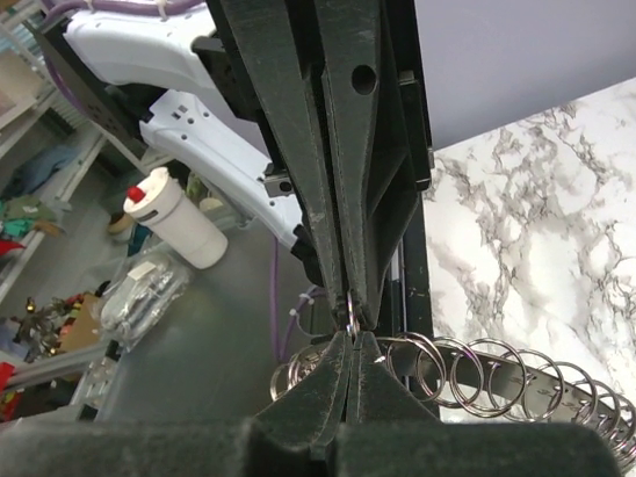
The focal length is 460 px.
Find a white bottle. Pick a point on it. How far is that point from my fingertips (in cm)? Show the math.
Where the fingertips would meet: pixel (355, 341), depth ~ 14.9 cm
White bottle: pixel (158, 203), depth ~ 69.3 cm
Ahead = object depth - fingertip depth = 69.3 - 14.9 = 54.4 cm
Right of the fingertips ~ -32.4 cm
Down from the fingertips ~ -13.8 cm
Distance = sqrt(ahead**2 + right**2 + down**2) = sqrt(54.4**2 + (-32.4)**2 + (-13.8)**2) = 64.8 cm
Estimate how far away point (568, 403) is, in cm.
40.1
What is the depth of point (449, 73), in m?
0.661
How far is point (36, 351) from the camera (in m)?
1.847
